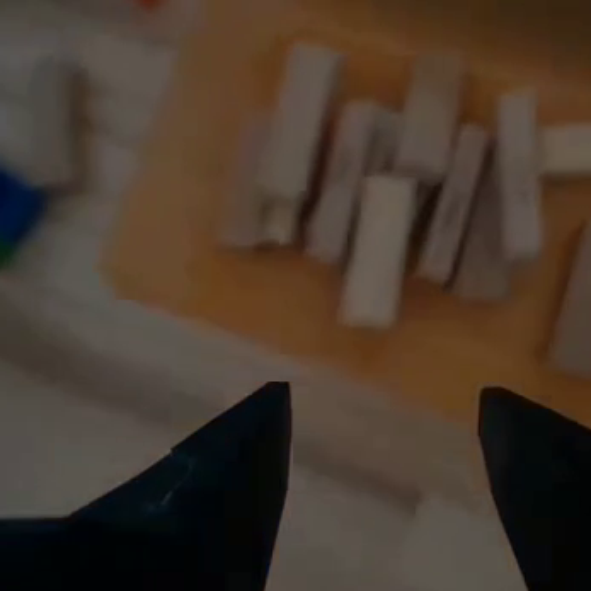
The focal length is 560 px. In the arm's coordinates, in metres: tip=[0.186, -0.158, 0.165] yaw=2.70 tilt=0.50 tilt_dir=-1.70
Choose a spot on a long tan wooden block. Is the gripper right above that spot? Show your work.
Long tan wooden block: pixel (590, 321)
Spot straight below the gripper: (417, 384)
Error right in the image ≈ 0.082 m
Error up in the image ≈ 0.030 m
Image right, in the arm's axes = (cos(yaw), sin(yaw)) = (cos(2.70), sin(2.70)) = (-0.904, 0.427)
Image up, in the arm's axes = (-sin(yaw), cos(yaw)) = (-0.427, -0.904)
Move = error right × image right + error up × image up = 0.082 × (-0.904, 0.427) + 0.030 × (-0.427, -0.904) = (-0.087, 0.008) m
Goal = tip + move = (0.186, -0.158) + (-0.087, 0.008) = (0.099, -0.150) m
Length of the move = √((-0.087)² + 0.008²) = 0.087 m
Lined up (within 0.02 m)? 0.087 ≥ 0.02, so no
